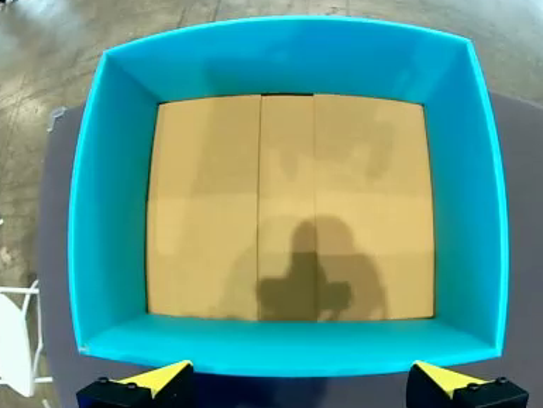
How far back from the lens is the point at 428,16? A rough figure will do.
~49 in.
How far away does the point at 205,363 sit from the point where this was shot? A rough figure will do.
~8 in.
Is the distance from the camera to the point at 378,45 smaller than the distance from the camera to the point at 236,211? Answer yes or no.
Yes.
distance from camera to the point at 485,148? A rough figure will do.
~8 in.
camera to the point at 193,37 distance pls
A rough figure will do.
~10 in.
